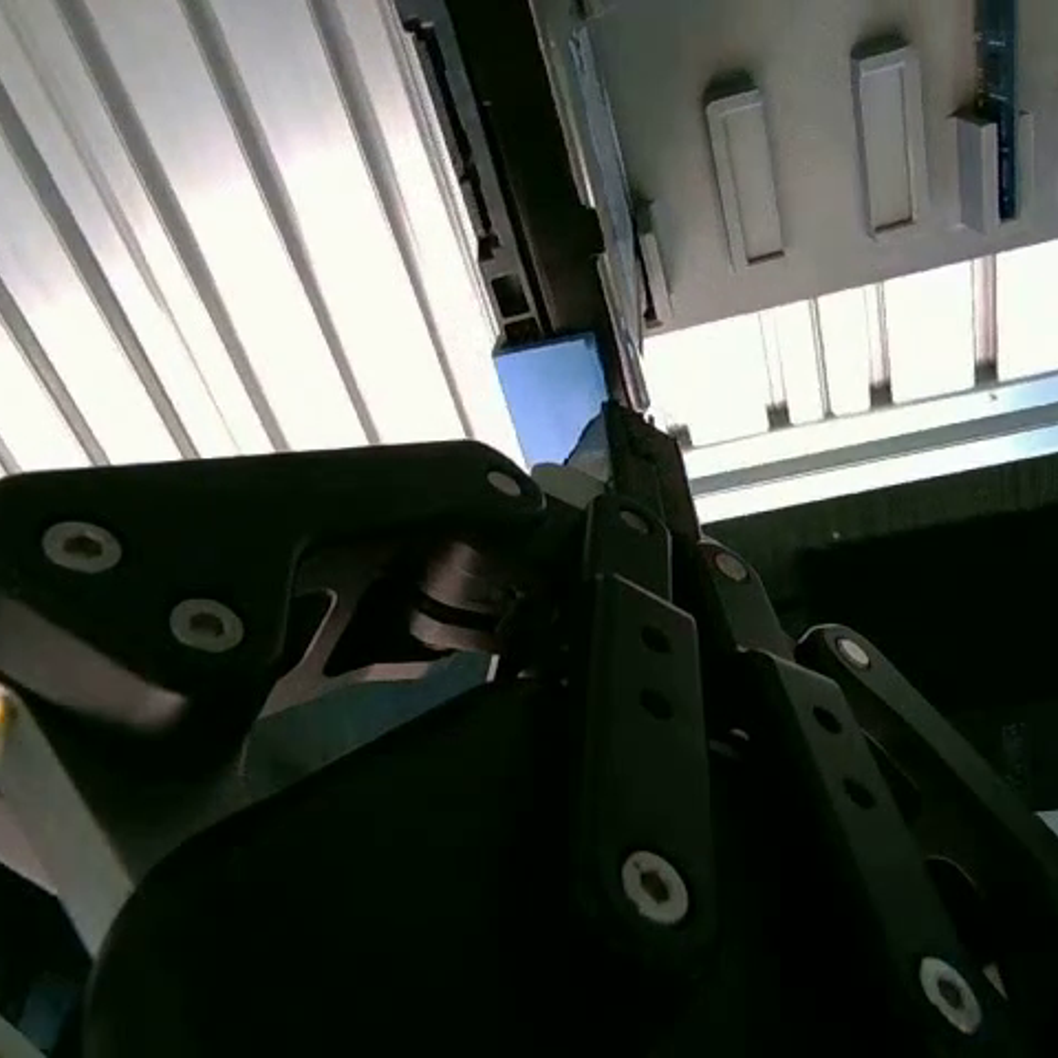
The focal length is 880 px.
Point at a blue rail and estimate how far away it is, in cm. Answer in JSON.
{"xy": [558, 397], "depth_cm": 17.2}
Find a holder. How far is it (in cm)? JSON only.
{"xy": [900, 133], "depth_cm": 27.3}
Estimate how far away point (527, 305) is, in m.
0.17
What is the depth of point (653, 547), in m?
0.12
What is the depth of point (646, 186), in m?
0.29
